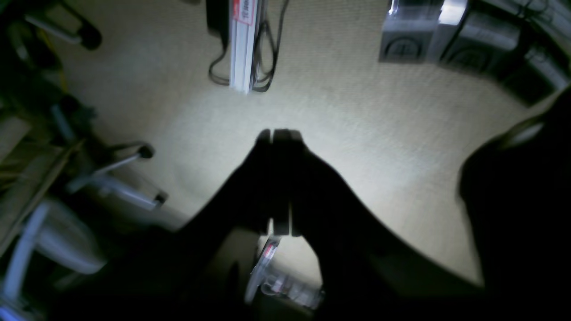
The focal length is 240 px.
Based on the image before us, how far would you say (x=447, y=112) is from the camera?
0.580 m

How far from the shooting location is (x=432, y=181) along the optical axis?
717 millimetres

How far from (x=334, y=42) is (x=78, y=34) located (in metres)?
0.781

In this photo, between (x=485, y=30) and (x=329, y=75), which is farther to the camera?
(x=329, y=75)

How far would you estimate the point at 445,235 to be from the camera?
2.760 ft

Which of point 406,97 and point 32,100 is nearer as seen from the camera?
point 406,97

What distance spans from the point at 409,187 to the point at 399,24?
1.581 feet

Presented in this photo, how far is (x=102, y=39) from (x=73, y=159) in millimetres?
638

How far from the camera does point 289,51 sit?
2.009ft

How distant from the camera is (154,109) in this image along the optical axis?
928mm

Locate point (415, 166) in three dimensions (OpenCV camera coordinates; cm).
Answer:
(37.5, 1.5, 70.2)

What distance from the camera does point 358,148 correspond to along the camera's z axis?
0.732m

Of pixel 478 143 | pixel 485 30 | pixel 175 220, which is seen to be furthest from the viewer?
pixel 175 220

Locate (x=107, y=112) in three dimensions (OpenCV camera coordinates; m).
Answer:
(-0.756, -0.207, 1.032)

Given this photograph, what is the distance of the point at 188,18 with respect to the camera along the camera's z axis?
645 mm

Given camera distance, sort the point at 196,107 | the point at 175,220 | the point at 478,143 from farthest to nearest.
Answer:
the point at 175,220, the point at 196,107, the point at 478,143

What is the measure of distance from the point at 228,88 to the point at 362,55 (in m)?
0.400

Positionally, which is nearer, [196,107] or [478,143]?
[478,143]

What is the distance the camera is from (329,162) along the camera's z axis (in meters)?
0.804

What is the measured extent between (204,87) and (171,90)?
0.466 feet

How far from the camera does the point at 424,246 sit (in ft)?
3.003

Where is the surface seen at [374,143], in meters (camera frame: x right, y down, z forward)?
(0.254, -0.050, 0.702)

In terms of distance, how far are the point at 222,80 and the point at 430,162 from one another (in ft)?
2.113
